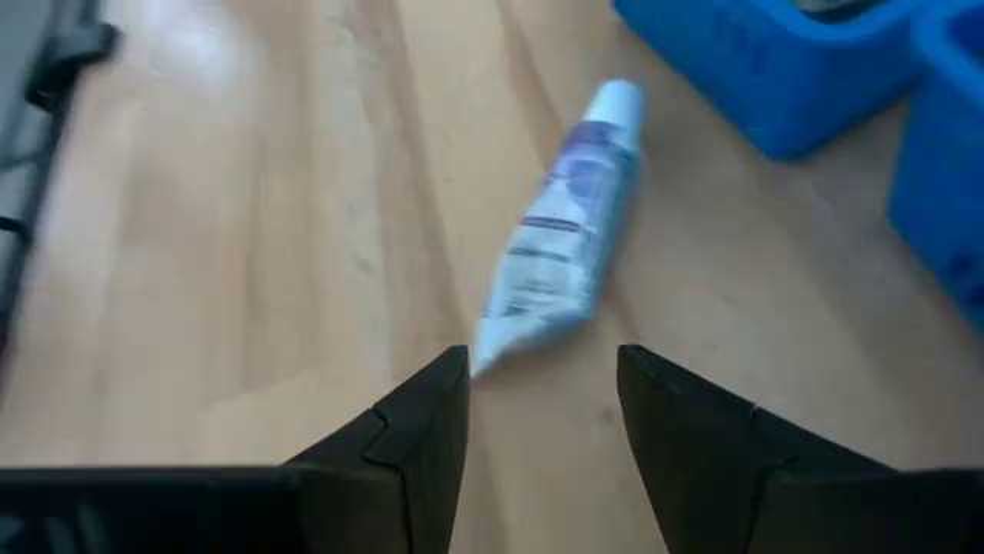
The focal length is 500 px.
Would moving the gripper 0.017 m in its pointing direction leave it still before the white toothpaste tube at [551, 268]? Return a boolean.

True

